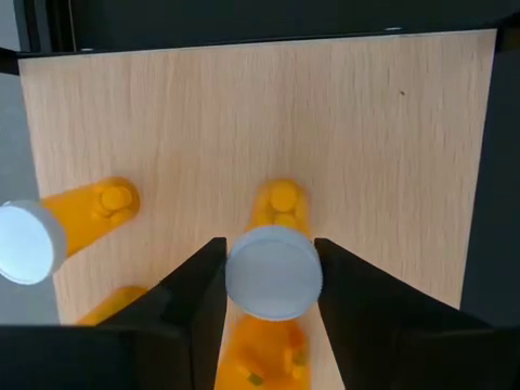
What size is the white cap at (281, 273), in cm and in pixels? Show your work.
True span ≈ 2.4 cm
Edges: (225, 273), (321, 273)
Span in the image = 321 - 225 = 96 px
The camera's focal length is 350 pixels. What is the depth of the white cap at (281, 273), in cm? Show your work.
Distance = focal length * true span / span in the image = 350 * 2.4 / 96 = 8.8 cm
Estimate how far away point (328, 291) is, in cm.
9.1
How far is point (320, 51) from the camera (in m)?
0.131
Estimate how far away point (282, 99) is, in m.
0.138
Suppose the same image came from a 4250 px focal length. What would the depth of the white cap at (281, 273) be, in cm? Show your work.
Distance = focal length * true span / span in the image = 4250 * 2.4 / 96 = 106.2 cm
